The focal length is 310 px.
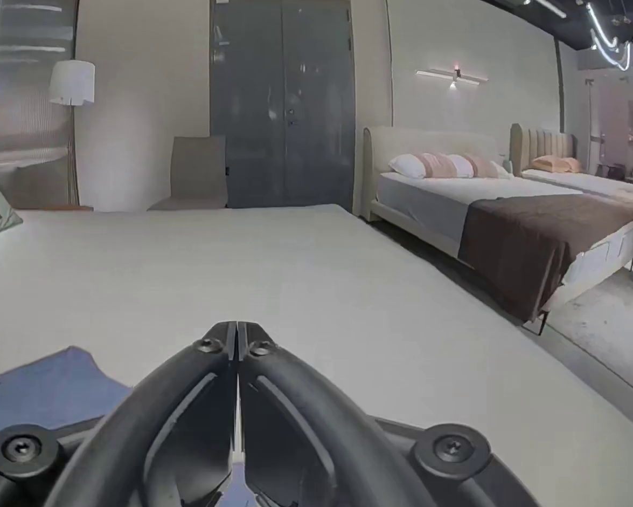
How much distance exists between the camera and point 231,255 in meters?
0.825

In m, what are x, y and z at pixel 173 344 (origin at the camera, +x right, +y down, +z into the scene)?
(-0.220, 0.157, 0.450)

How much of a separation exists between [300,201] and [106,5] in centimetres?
285.0

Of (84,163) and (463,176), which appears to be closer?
(84,163)

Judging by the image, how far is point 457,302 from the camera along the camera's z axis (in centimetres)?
64.3

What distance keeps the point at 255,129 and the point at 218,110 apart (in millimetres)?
388

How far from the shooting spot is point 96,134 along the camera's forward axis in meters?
2.160

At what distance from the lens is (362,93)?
2841 mm

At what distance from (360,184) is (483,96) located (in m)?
2.089

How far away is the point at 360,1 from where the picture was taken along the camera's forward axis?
8.122 feet

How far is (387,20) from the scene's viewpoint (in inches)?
103.20

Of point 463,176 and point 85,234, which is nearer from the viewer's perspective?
point 85,234

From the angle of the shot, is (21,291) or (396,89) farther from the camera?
(396,89)

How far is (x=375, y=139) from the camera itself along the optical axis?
9.402 feet

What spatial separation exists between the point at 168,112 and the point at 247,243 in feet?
7.192

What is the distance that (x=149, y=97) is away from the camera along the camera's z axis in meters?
2.232

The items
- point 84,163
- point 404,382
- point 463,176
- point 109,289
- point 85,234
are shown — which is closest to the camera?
point 404,382

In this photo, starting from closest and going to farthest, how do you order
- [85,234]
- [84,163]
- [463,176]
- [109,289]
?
1. [109,289]
2. [85,234]
3. [84,163]
4. [463,176]

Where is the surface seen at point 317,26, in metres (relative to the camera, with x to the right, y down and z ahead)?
(0.115, -2.195, 2.460)

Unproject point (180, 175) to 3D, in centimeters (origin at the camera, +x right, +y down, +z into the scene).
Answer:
(-87.7, -49.4, 180.3)

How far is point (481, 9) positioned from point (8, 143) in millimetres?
5292

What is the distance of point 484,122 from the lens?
337.5 cm

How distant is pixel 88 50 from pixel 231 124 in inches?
65.05
